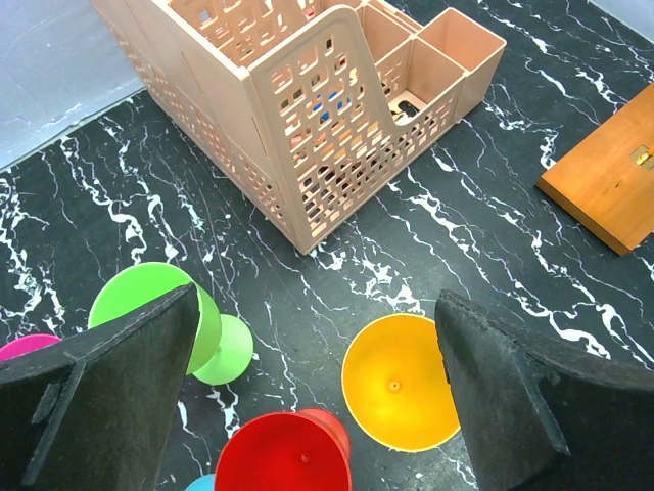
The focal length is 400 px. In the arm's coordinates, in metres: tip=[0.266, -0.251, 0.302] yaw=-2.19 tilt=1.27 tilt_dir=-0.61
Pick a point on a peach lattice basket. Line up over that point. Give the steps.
Peach lattice basket: at (312, 99)
Spot straight below the gripper: (334, 374)
Gap right in the image ≈ -0.007 m
Gap up in the image ≈ 0.156 m
Image right, in the arm's axes = (cos(yaw), sin(yaw)) = (cos(-2.19), sin(-2.19)) = (-0.580, -0.814)
Image up, in the arm's axes = (-sin(yaw), cos(yaw)) = (0.814, -0.580)
Move = gap right × image right + gap up × image up = -0.007 × (-0.580, -0.814) + 0.156 × (0.814, -0.580) = (0.131, -0.085) m
Target = tip + move = (0.266, -0.251) + (0.131, -0.085) = (0.397, -0.336) m
Distance to move = √(0.131² + (-0.085)²) = 0.156 m
Lined up already (within 0.02 m)? 0.156 ≥ 0.02, so no
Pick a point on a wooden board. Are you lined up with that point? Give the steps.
Wooden board: at (598, 183)
Spot straight below the gripper: (334, 374)
Gap right in the image ≈ 0.297 m
Gap up in the image ≈ 0.198 m
Image right, in the arm's axes = (cos(yaw), sin(yaw)) = (cos(-2.19), sin(-2.19)) = (-0.580, -0.814)
Image up, in the arm's axes = (-sin(yaw), cos(yaw)) = (0.814, -0.580)
Move = gap right × image right + gap up × image up = 0.297 × (-0.580, -0.814) + 0.198 × (0.814, -0.580) = (-0.011, -0.357) m
Target = tip + move = (0.266, -0.251) + (-0.011, -0.357) = (0.255, -0.608) m
Distance to move = √((-0.011)² + (-0.357)²) = 0.357 m
Lined up (within 0.02 m)? 0.357 ≥ 0.02, so no
